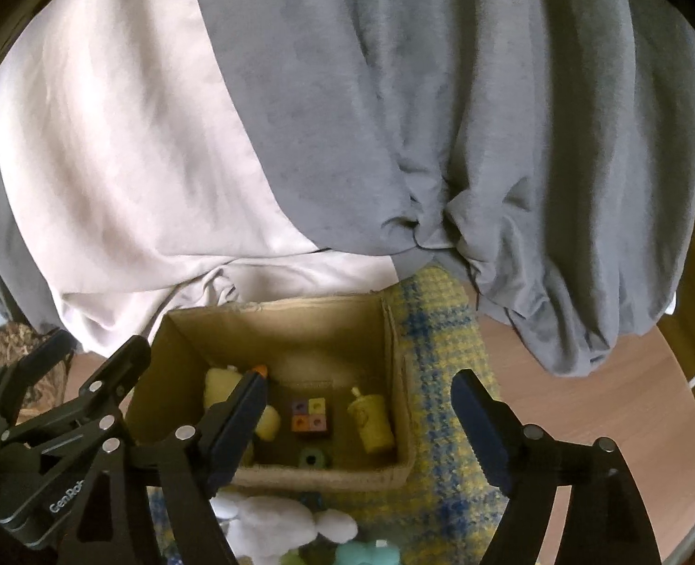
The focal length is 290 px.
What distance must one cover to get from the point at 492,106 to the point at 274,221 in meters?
0.339

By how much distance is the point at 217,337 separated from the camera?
0.941 feet

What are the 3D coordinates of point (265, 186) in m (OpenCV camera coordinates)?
(-0.120, -0.141, 0.391)

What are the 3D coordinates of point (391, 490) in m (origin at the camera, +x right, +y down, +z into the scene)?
(0.044, 0.219, 0.243)

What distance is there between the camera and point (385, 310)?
24.2 cm

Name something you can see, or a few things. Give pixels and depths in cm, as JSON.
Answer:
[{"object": "yellow cup", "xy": [372, 420], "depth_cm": 26.9}]

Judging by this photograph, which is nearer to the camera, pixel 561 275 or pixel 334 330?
pixel 334 330

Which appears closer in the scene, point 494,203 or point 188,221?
point 494,203

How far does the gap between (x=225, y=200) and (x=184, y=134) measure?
0.112m

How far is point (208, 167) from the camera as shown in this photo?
324 mm

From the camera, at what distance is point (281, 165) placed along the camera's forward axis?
346 mm

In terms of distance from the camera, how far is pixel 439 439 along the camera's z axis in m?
0.279

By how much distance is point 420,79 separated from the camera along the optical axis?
0.902 feet

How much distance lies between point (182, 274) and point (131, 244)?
0.101m

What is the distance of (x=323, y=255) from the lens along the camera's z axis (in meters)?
0.459

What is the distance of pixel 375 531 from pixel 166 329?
0.994 feet

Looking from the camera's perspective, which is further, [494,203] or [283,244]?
[283,244]

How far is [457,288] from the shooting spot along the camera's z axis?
45.0 cm
